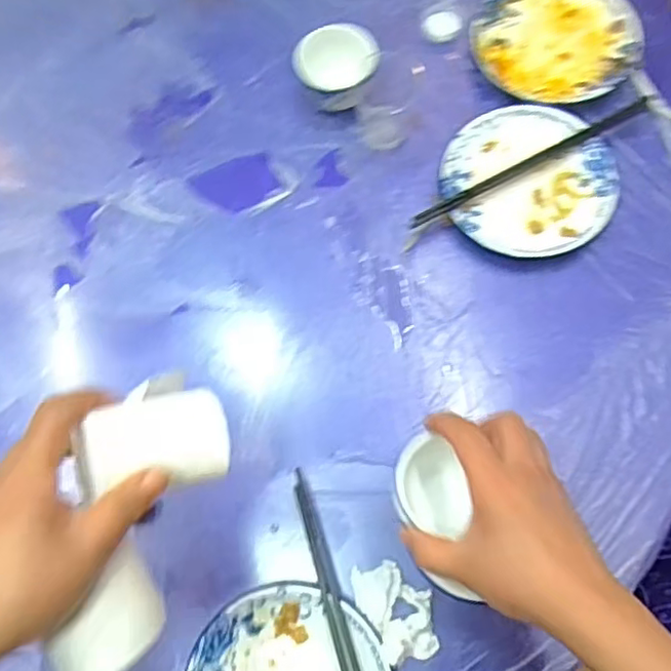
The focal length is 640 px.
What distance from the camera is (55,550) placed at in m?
0.288

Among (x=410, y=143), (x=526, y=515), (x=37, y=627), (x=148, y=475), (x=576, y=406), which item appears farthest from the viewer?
(x=410, y=143)

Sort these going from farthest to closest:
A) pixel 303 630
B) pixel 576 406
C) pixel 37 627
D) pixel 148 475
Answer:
pixel 576 406
pixel 303 630
pixel 148 475
pixel 37 627

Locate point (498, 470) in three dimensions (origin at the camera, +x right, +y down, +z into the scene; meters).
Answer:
(0.100, 0.083, 0.392)

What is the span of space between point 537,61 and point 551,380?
323 mm

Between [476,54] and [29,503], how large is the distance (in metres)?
0.574

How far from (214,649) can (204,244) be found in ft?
1.146

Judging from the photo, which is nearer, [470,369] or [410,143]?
[470,369]

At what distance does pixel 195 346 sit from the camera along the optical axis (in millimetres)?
574

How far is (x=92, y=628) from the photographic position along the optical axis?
0.315 meters

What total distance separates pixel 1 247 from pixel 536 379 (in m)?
0.511

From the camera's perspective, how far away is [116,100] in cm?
65.4

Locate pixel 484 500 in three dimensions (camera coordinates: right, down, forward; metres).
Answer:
(0.091, 0.100, 0.389)

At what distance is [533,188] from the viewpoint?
60.4 cm

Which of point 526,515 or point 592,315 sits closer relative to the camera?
point 526,515

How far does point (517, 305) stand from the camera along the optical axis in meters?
0.576

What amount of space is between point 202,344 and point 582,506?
35.4cm

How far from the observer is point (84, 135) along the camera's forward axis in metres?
0.640

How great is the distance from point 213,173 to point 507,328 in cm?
31.8

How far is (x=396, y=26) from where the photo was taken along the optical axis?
2.175ft

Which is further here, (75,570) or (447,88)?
(447,88)

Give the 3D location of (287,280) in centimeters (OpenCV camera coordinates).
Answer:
(-4.4, -5.1, 59.5)

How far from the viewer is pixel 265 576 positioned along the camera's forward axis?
51.8cm
